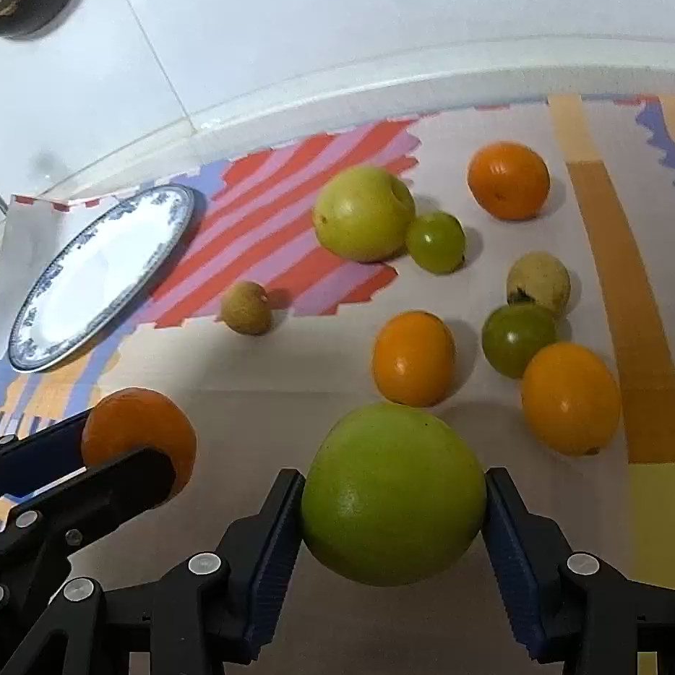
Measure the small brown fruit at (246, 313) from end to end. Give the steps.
Physical size ≈ 2.7 cm
Edges: (246, 280), (246, 335)
Apparent size = 335 - 280 = 55 px
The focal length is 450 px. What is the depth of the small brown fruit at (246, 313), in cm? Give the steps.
Distance from the camera = focal length · physical size / apparent size = 450 · 2.7 / 55 = 22.1 cm
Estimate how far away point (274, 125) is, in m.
0.33
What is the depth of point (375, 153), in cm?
29.7
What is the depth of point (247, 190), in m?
0.32
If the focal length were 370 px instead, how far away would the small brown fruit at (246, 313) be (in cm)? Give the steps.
Distance from the camera = focal length · physical size / apparent size = 370 · 2.7 / 55 = 18.2 cm
